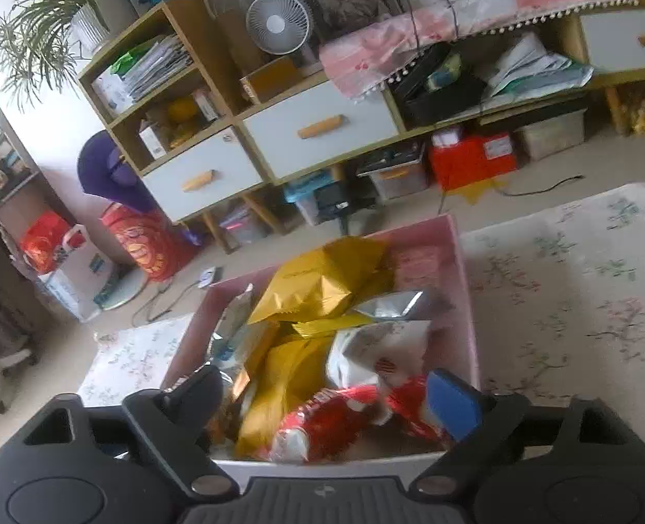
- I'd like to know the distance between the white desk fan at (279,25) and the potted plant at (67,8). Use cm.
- Approximately 69.6 centimeters.
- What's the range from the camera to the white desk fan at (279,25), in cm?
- The white desk fan at (279,25) sits about 87.1 centimeters away.
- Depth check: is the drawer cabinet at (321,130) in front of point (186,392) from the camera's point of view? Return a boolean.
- false
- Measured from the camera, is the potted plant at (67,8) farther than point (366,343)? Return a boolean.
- true
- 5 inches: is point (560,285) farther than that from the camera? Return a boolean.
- true
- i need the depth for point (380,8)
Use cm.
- Maybe 91.9 centimeters.
